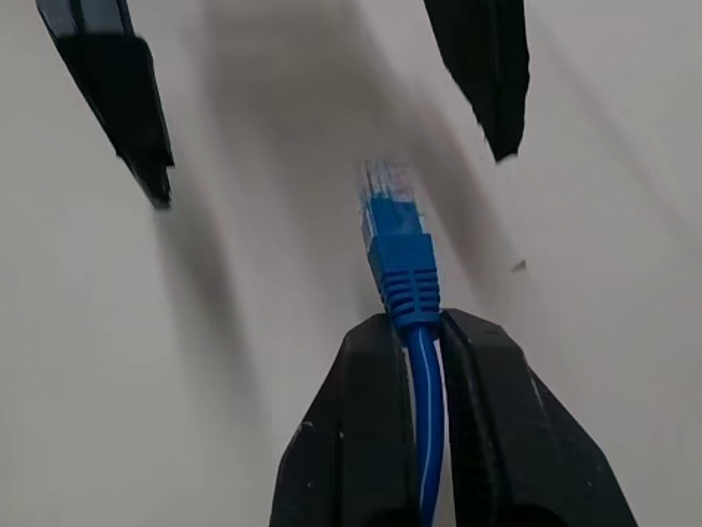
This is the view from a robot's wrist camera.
**Question:** From where this photo was taken, how far away is the point at (305, 202)?
**Answer:** 7.1 in.

**Question:** What is the distance between the camera and the point at (296, 346)?
**Answer:** 6.2 in.

**Question:** whats closer to the camera the point at (593, 156) or the point at (589, 348)
**Answer:** The point at (589, 348).

**Question:** Of the point at (71, 62) and the point at (514, 409), which sits deeper in the scene?
**Answer:** The point at (71, 62).

**Question:** Depth of the point at (518, 401) from the viewer?
**Answer:** 2.7 in.

**Question:** What distance separates the point at (518, 401) from the point at (305, 202)?
**Answer:** 4.8 in.

